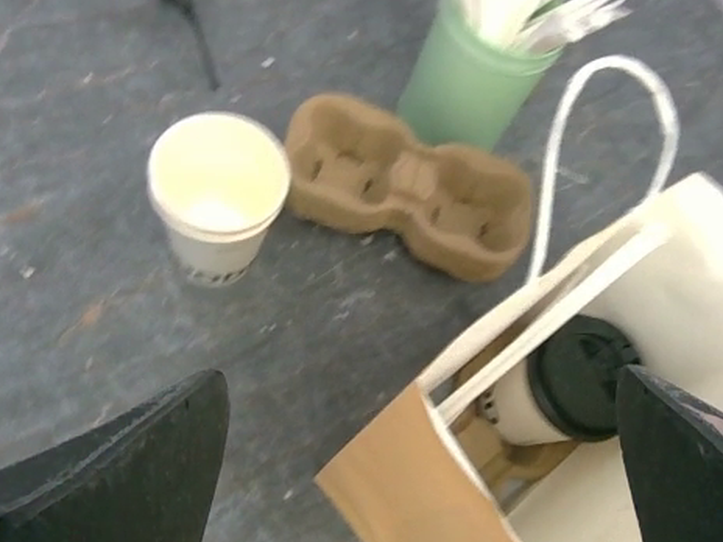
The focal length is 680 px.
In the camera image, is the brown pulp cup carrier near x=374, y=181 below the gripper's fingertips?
No.

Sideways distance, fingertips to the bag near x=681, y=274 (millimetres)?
From here, 157 millimetres to the right.

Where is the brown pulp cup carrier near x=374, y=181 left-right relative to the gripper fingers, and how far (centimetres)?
4.2 centimetres to the left to line up with the brown pulp cup carrier near x=374, y=181.

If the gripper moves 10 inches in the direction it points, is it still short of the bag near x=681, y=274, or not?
No.

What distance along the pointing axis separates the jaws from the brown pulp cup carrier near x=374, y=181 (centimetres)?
36.6 centimetres or so.

